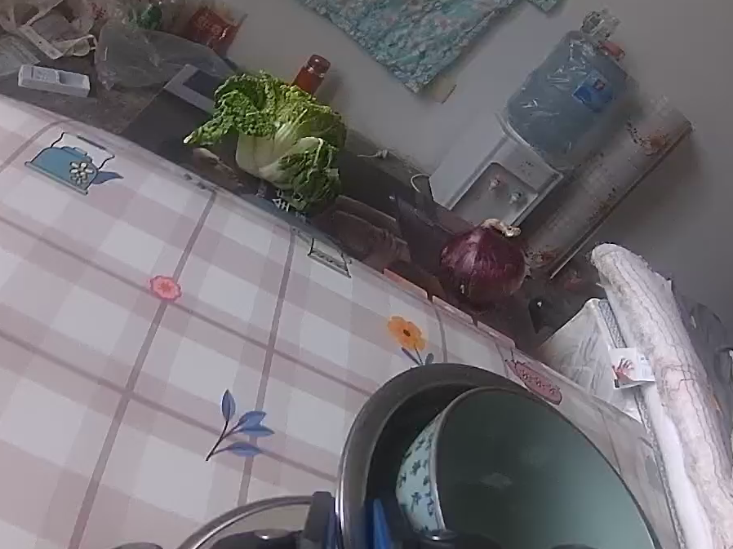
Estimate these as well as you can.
* **the red onion at [483, 265] / the cabbage at [289, 136] distance:** 25.3 centimeters
* **the cabbage at [289, 136] depth (from camera):** 57.3 centimeters
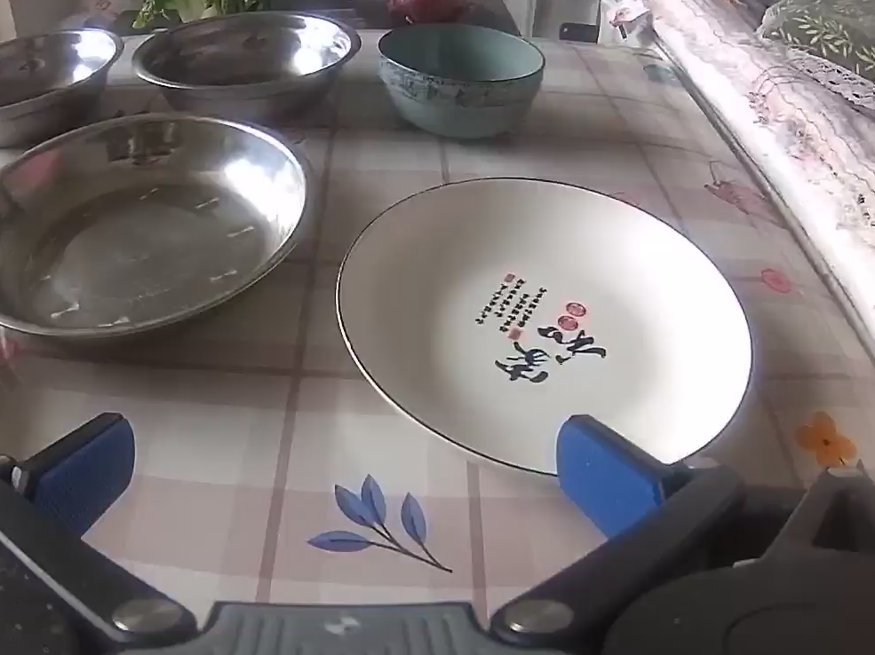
* **the teal ceramic bowl at [464, 82] / the steel bowl at [123, 227] distance:** 24.0 centimeters
* **the steel bowl at [123, 227] depth (from camera):** 39.1 centimeters
